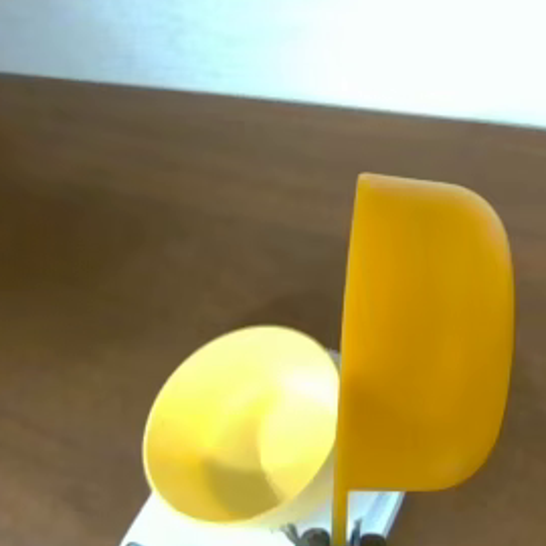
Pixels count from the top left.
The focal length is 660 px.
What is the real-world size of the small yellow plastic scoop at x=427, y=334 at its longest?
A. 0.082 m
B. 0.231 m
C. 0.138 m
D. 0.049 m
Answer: D
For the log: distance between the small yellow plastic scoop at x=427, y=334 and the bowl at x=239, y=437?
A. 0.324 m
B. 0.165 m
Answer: A
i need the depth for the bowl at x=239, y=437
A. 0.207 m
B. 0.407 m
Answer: B
